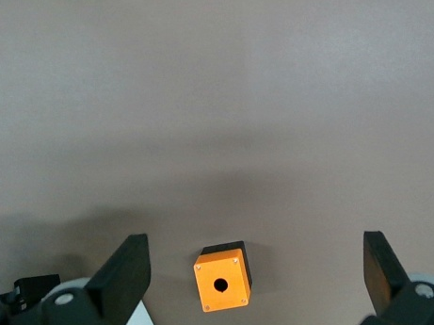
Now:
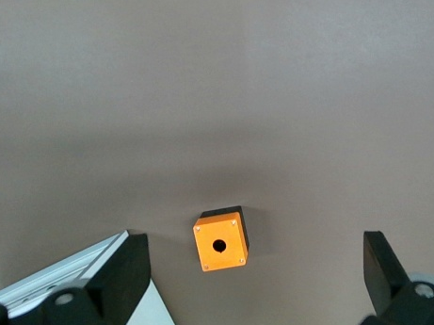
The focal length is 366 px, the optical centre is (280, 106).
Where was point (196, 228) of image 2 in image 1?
[196, 266]
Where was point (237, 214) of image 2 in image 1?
[239, 251]
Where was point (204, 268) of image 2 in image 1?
[205, 309]
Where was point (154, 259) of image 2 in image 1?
[153, 297]
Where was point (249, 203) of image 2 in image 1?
[252, 237]
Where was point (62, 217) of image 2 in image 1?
[58, 253]
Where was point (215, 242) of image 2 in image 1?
[216, 281]
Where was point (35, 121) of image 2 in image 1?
[32, 154]
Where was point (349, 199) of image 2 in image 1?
[355, 233]
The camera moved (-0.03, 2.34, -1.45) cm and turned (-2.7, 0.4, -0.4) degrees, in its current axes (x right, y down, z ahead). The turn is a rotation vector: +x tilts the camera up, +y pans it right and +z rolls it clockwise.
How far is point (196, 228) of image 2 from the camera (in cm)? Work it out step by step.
In image 1: (196, 266)
Lens distortion: small
With the camera's turn undone = (196, 266) rotated by (2.7, -0.4, 0.4) degrees = (194, 246)
Disparity in y = 246 - 228 = 18 px
Pixels from centre = 246 - 106 = 140 px
Depth = (focal length · move down - pixels from centre · move ahead) / disparity = (366 · 2.34 - 140 · (-1.45)) / 18 = (856.44 - (-203)) / 18 = 1059.44 / 18 = 58.9 cm
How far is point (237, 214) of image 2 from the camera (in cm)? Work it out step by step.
In image 1: (239, 251)
Lens distortion: small
With the camera's turn undone = (239, 251) rotated by (2.7, -0.4, 0.4) degrees = (236, 231)
Disparity in y = 231 - 214 = 17 px
Pixels from centre = 231 - 106 = 125 px
Depth = (focal length · move down - pixels from centre · move ahead) / disparity = (366 · 2.34 - 125 · (-1.45)) / 17 = (856.44 - (-181.25)) / 17 = 1037.69 / 17 = 61.0 cm
